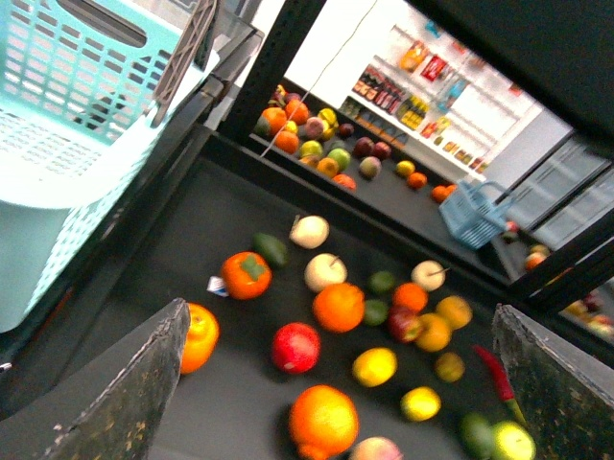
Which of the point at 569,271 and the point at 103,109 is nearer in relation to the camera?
the point at 103,109

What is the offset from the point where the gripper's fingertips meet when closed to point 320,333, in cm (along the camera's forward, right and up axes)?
(63.9, 2.0, -17.3)

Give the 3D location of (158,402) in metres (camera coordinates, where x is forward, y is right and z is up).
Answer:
(0.085, -0.033, -0.038)

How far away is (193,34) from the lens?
27.2 centimetres

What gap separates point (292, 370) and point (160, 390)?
0.56 meters

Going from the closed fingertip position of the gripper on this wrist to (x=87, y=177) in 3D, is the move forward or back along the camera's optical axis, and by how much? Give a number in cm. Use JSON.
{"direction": "forward", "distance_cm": 10.5}

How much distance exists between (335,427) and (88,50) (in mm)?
584

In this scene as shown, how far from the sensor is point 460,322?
38.55 inches

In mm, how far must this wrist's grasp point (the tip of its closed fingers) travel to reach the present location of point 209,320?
461

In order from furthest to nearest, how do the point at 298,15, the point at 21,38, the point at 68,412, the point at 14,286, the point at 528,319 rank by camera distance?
1. the point at 298,15
2. the point at 21,38
3. the point at 14,286
4. the point at 528,319
5. the point at 68,412

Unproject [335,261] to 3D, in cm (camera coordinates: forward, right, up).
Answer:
(82.2, 6.2, -5.9)

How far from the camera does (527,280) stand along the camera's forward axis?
4.117 feet

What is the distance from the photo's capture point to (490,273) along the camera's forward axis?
4.200ft

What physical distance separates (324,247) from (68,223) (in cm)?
72.8

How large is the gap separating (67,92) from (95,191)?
379mm

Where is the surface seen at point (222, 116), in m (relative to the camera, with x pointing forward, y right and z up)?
(1.006, -0.222, 0.309)

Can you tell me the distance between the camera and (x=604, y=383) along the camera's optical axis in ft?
0.23

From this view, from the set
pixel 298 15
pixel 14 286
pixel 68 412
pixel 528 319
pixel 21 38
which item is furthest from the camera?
pixel 298 15

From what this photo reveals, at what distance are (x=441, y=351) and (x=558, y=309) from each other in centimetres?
59.9

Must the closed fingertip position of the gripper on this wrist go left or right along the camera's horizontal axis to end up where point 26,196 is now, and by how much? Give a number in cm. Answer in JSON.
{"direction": "left", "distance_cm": 14.0}

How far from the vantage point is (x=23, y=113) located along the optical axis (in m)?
0.48

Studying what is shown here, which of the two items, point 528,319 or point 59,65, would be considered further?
point 59,65

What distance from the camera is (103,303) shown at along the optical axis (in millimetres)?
465

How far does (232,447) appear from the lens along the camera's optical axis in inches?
19.77

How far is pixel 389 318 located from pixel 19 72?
772 millimetres

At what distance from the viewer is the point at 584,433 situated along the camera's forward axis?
0.237 ft

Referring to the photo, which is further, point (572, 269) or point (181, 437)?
point (572, 269)
